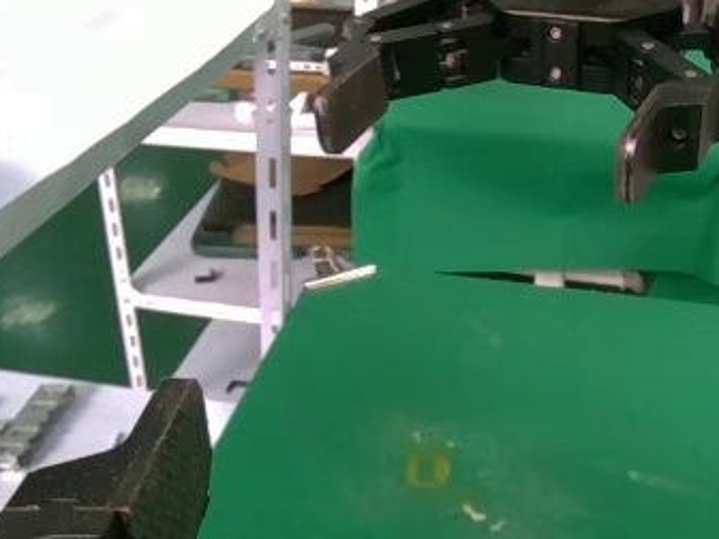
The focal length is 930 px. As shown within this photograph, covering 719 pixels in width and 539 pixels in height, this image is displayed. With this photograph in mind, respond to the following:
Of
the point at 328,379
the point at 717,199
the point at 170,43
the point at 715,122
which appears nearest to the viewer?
the point at 715,122

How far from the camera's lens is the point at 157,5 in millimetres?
698

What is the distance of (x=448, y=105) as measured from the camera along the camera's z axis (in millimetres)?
1403

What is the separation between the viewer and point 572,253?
1.387m

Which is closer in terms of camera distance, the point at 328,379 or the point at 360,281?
the point at 328,379

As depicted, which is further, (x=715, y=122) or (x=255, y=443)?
(x=255, y=443)

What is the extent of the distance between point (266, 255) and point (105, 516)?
75.9 cm

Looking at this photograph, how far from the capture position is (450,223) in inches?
54.88

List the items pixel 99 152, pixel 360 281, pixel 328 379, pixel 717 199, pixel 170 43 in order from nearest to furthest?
pixel 99 152
pixel 170 43
pixel 328 379
pixel 360 281
pixel 717 199

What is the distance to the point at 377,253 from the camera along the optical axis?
1.436 meters

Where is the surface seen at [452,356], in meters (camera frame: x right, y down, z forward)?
(0.082, 0.076, 0.801)

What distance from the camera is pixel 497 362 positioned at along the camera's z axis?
0.792 m

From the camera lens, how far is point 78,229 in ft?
8.547

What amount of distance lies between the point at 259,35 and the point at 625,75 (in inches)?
16.85

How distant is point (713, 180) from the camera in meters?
1.310

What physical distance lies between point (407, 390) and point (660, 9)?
0.475 meters

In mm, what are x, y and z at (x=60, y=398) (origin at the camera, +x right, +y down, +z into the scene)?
(-299, 133, 962)

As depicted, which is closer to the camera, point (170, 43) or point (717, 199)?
point (170, 43)

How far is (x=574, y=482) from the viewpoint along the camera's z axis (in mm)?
662

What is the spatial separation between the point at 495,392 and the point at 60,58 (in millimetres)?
405

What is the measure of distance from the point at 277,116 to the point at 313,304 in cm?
17.6

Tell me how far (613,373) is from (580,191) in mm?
608

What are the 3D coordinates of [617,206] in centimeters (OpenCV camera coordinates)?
(37.8, -9.1, 134.4)
